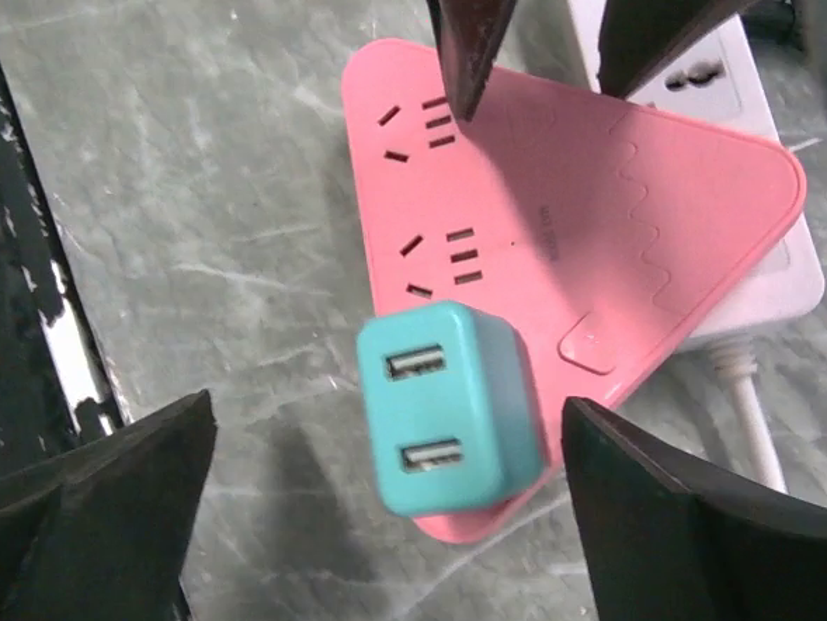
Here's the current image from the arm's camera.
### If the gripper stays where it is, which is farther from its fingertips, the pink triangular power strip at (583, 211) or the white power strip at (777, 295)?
The white power strip

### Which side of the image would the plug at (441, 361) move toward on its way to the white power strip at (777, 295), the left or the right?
Right

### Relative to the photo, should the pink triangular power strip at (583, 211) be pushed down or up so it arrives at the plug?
Down

